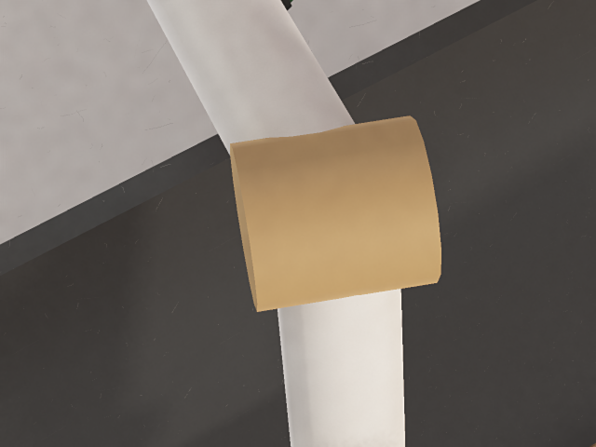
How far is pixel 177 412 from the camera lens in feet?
5.097

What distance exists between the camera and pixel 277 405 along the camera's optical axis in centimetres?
165.8

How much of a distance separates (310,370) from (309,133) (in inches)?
5.33

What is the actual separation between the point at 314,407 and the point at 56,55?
1.619 m

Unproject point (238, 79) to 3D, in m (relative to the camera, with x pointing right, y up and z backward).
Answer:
(-0.031, 0.075, -1.021)

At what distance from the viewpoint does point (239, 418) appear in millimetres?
1636

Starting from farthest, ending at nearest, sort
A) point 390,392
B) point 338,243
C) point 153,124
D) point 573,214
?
point 153,124, point 573,214, point 390,392, point 338,243

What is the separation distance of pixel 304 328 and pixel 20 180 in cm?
155.4

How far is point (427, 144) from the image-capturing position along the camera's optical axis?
4.626 feet

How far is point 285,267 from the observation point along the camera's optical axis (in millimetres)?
957

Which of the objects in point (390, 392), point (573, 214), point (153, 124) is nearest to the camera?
point (390, 392)

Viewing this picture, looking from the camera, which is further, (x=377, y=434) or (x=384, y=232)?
(x=377, y=434)

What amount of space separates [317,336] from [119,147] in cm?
155.4

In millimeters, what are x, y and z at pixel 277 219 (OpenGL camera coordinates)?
(-10, 2, -951)

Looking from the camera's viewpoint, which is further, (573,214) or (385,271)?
(573,214)

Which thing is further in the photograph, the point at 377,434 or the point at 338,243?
the point at 377,434

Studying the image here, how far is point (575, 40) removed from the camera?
140.4cm

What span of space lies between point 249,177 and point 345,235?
55 millimetres

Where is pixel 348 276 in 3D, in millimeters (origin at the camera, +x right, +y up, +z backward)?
(25, -26, -968)

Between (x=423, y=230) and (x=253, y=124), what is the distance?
110 millimetres

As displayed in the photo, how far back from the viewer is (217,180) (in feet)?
4.203

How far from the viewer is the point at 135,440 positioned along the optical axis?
1.553 meters

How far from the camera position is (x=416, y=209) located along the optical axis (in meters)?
0.956
